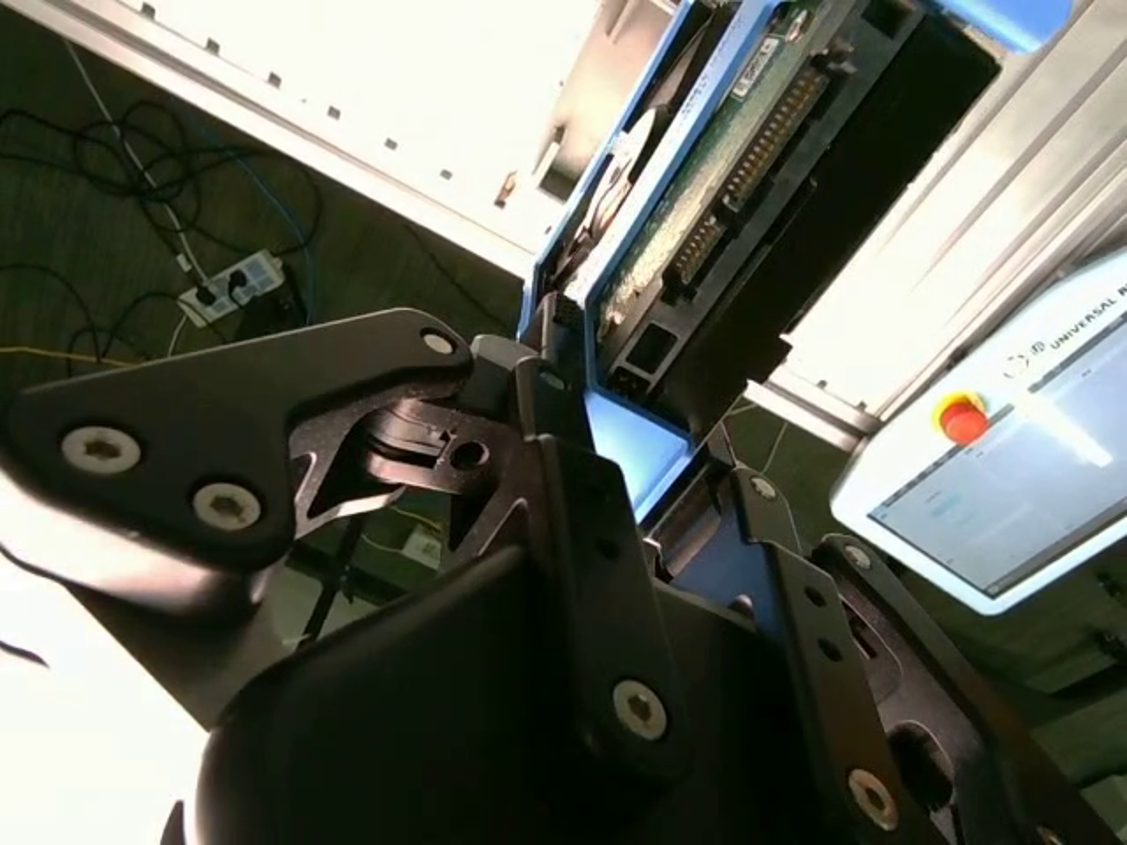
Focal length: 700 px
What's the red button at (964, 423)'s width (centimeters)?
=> 2.8 cm, roughly.
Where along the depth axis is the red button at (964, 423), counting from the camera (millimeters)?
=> 484 mm, roughly.
